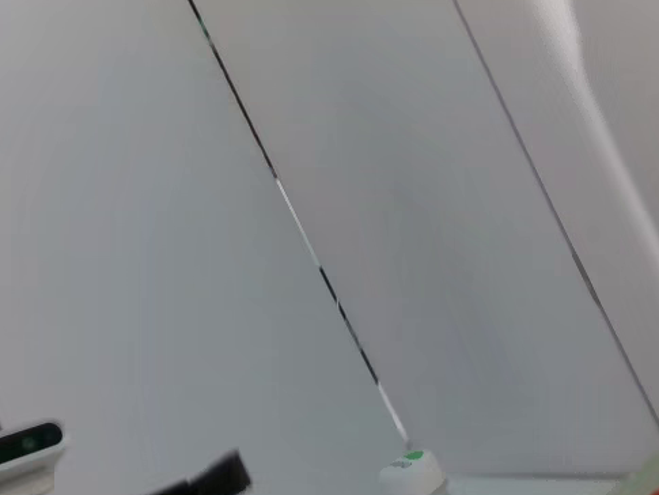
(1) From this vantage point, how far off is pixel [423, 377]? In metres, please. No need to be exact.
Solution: Roughly 0.94 metres.
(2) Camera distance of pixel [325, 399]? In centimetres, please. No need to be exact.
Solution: Roughly 99 centimetres.
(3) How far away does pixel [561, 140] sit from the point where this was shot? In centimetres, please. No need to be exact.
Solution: Roughly 66 centimetres.
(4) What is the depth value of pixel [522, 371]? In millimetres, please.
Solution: Roughly 795 millimetres.
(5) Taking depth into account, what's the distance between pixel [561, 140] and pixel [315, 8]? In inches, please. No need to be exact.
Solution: Roughly 13 inches.
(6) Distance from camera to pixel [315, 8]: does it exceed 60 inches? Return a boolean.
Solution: False
